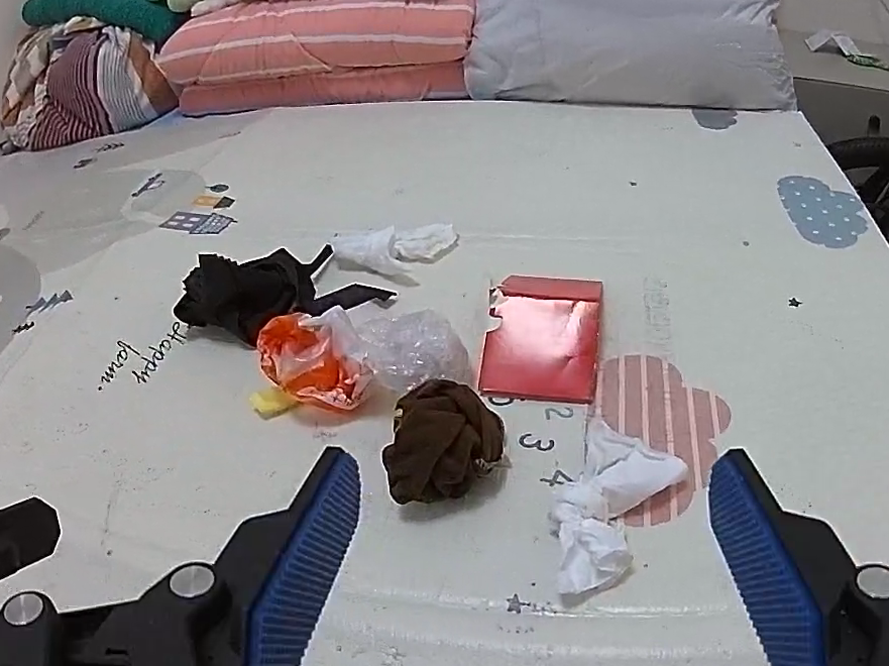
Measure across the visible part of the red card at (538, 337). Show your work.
Physical size ~ 8.9 cm
Opposite edges: (487, 333), (599, 343)
Size in the image = sqrt((599 - 487)**2 + (343 - 333)**2) = 112 px
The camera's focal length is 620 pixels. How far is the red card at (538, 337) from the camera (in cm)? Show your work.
Distance = focal length * physical size / size in the image = 620 * 8.9 / 112 = 49.3 cm
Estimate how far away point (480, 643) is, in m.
0.32
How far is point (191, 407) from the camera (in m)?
0.46
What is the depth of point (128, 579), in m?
0.33
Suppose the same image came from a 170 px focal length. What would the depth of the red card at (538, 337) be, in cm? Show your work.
Distance = focal length * physical size / size in the image = 170 * 8.9 / 112 = 13.5 cm
